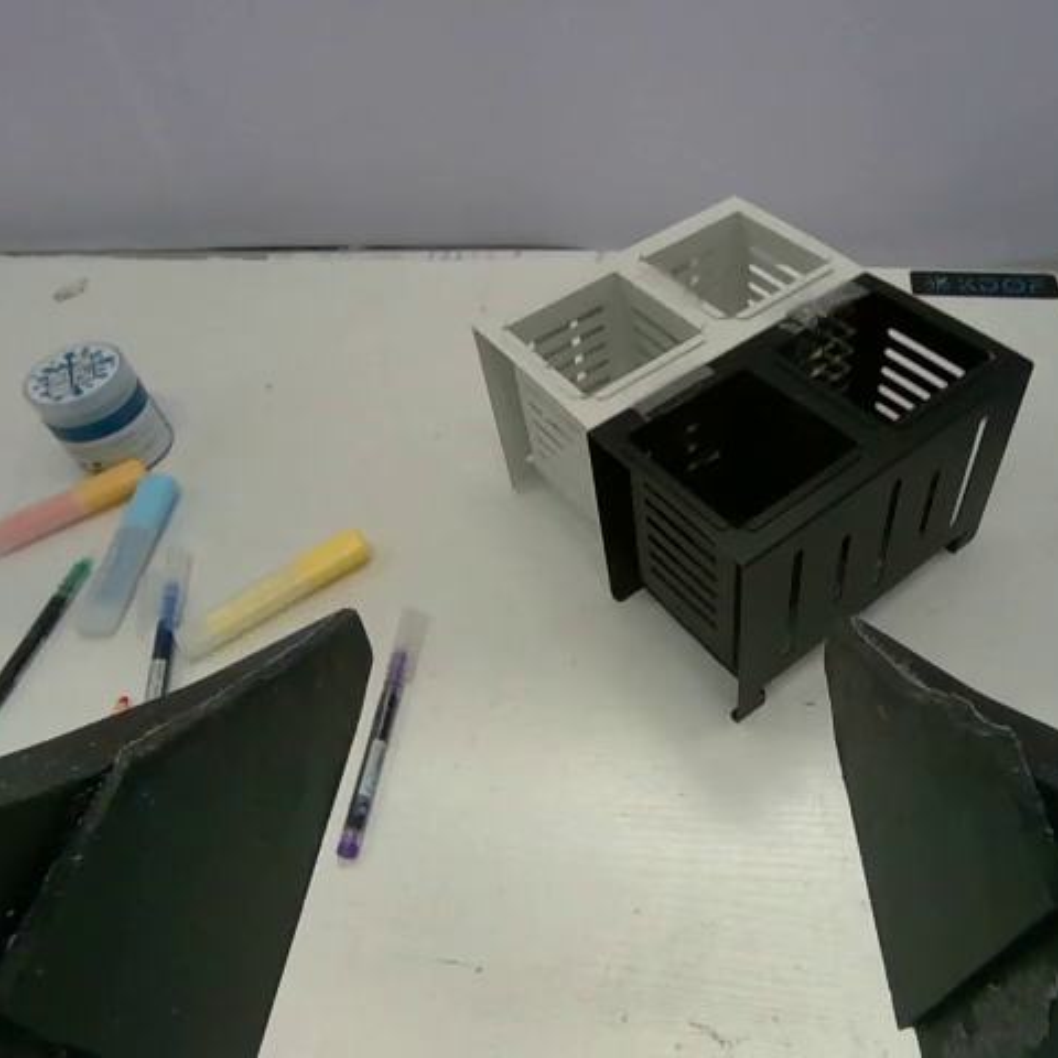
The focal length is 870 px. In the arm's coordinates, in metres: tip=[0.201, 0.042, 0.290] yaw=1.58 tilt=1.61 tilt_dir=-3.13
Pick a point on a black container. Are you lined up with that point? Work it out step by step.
Black container: pixel (807, 497)
Spot straight below the gripper: (674, 1021)
Offset right in the image ≈ 0.067 m
Offset up in the image ≈ 0.168 m
Image right, in the arm's axes = (cos(yaw), sin(yaw)) = (cos(1.58), sin(1.58)) = (-0.009, 1.000)
Image up, in the arm's axes = (-sin(yaw), cos(yaw)) = (-1.000, -0.009)
Move = offset right × image right + offset up × image up = 0.067 × (-0.009, 1.000) + 0.168 × (-1.000, -0.009) = (-0.169, 0.065) m
Goal = tip + move = (0.201, 0.042) + (-0.169, 0.065) = (0.032, 0.107) m
Length of the move = √((-0.169)² + 0.065²) = 0.181 m
Lined up (within 0.02 m)? 0.181 ≥ 0.02, so no
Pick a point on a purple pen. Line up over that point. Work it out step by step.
Purple pen: pixel (380, 739)
Spot straight below the gripper: (674, 1021)
Offset right in the image ≈ -0.149 m
Offset up in the image ≈ 0.129 m
Image right, in the arm's axes = (cos(yaw), sin(yaw)) = (cos(1.58), sin(1.58)) = (-0.009, 1.000)
Image up, in the arm's axes = (-sin(yaw), cos(yaw)) = (-1.000, -0.009)
Move = offset right × image right + offset up × image up = -0.149 × (-0.009, 1.000) + 0.129 × (-1.000, -0.009) = (-0.128, -0.150) m
Goal = tip + move = (0.201, 0.042) + (-0.128, -0.150) = (0.073, -0.108) m
Length of the move = √((-0.128)² + (-0.150)²) = 0.197 m
Lined up to begin with (within 0.02 m)? 0.197 ≥ 0.02, so no
